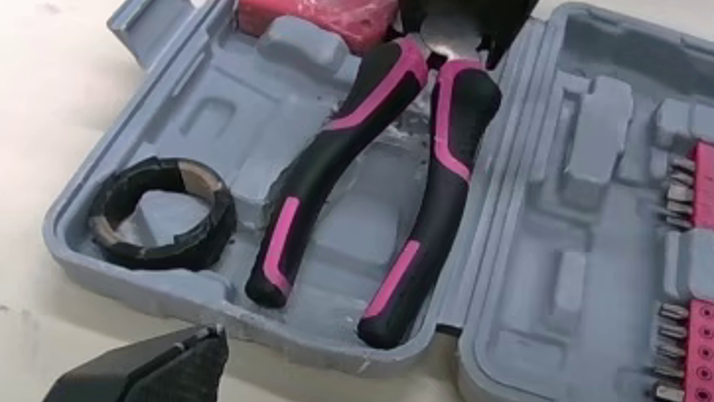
Question: Ignore everything else; how wide is the small black tape roll at (194, 249)? In cm, please. Number only.
Answer: 4.3

Question: Give the 3D distance separating the small black tape roll at (194, 249) and the pliers at (448, 38). In cm, please. Number only.
Answer: 10.8

